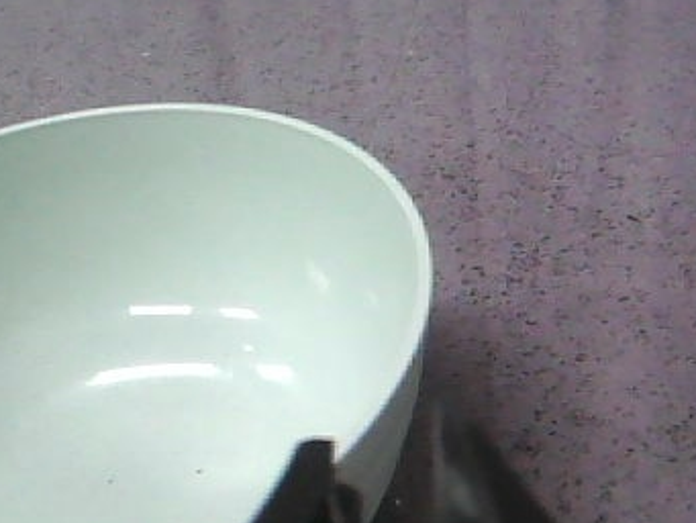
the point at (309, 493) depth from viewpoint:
10 cm
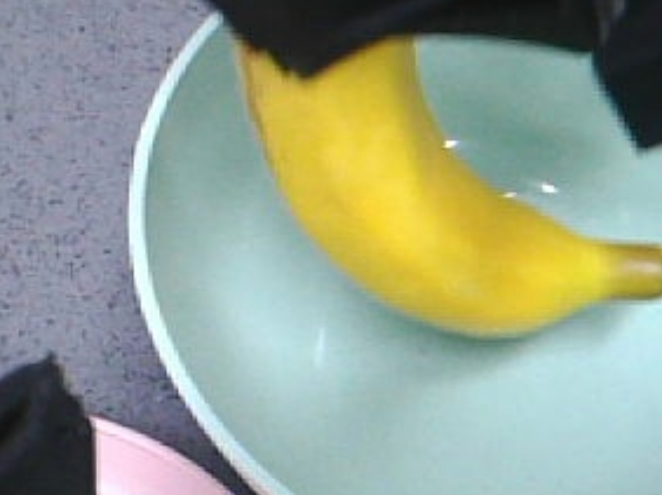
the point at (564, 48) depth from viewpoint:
20 cm
